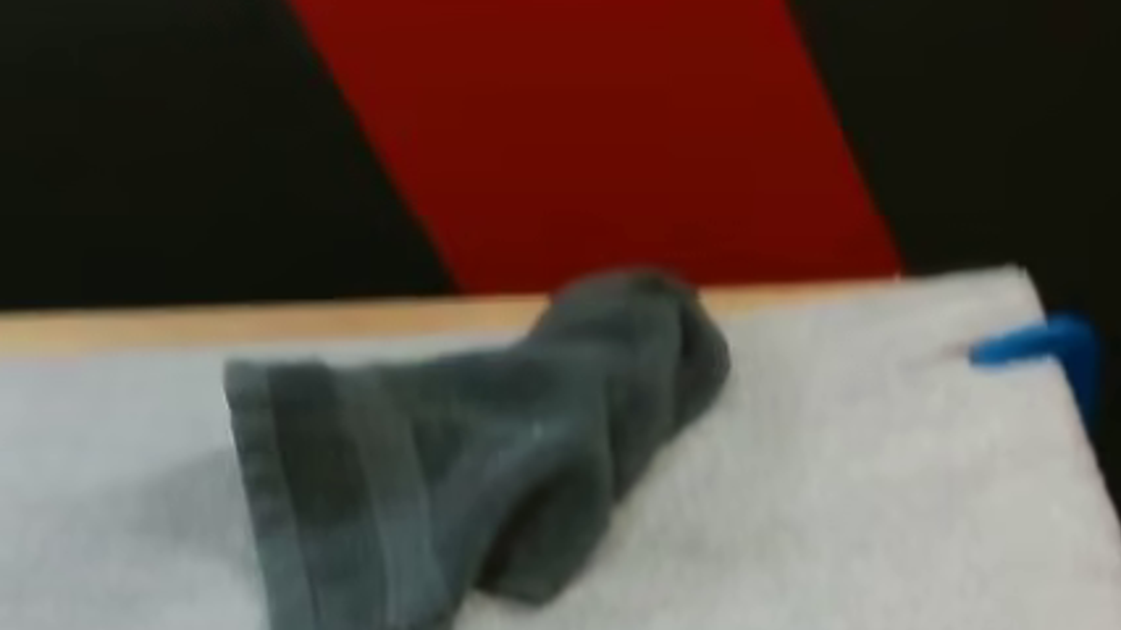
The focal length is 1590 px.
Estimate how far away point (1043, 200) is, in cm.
88.9
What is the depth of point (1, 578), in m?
0.636
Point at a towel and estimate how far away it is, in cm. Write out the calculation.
Pixel: (405, 484)
Endpoints: (255, 535), (674, 434)
Size in the image = √((674 − 255)² + (535 − 434)²) = 431 px
Real size ≈ 17.7 cm
Depth = focal length × real size / size in the image = 1590 × 17.7 / 431 = 65.3 cm
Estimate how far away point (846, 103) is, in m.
0.855
